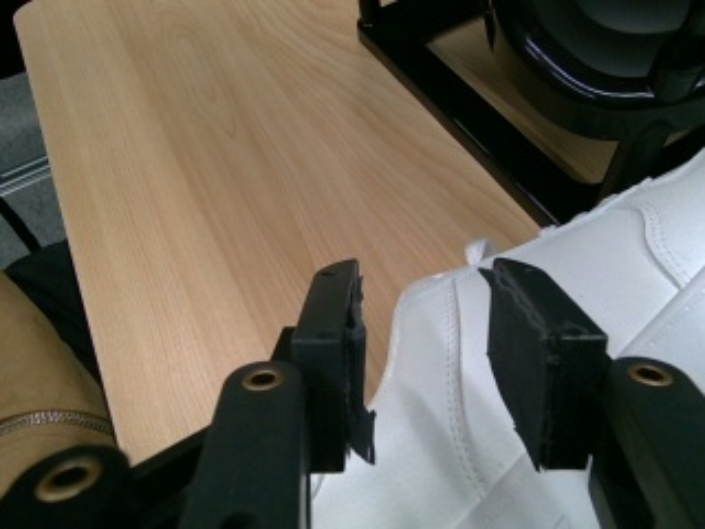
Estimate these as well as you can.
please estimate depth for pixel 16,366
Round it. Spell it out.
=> Twenty-nine centimetres
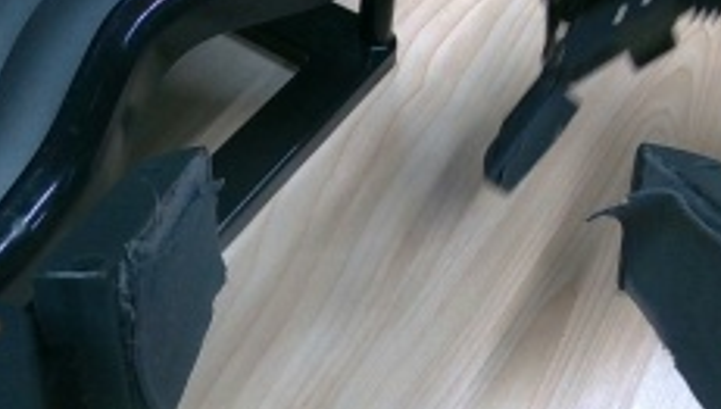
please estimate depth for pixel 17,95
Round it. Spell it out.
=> Eighteen centimetres
